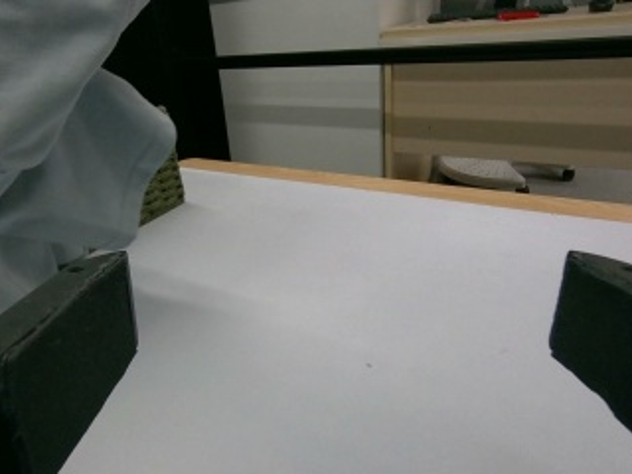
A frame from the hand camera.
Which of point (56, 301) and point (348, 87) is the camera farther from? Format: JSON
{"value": "point (348, 87)"}

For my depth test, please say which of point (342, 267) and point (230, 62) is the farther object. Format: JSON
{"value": "point (230, 62)"}

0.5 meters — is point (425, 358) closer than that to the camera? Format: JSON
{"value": true}

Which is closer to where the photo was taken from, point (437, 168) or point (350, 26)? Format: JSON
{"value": "point (350, 26)"}

